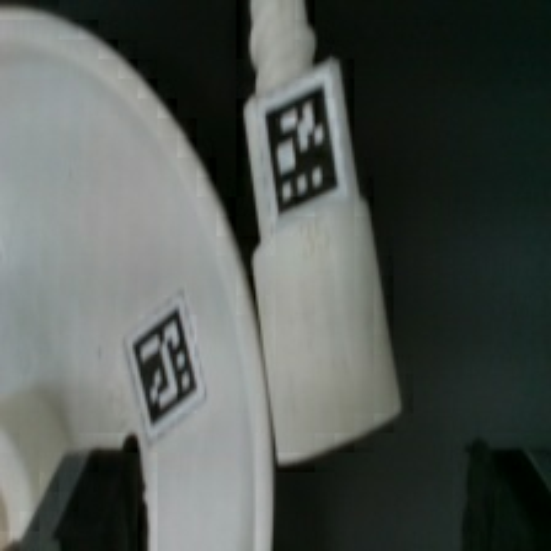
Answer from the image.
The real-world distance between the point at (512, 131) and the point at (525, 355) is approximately 5.2cm.
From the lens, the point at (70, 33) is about 14.8cm away.
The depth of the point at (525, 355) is 15.9cm.
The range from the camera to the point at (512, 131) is 16.0cm.
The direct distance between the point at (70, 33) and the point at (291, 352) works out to 10.8cm.
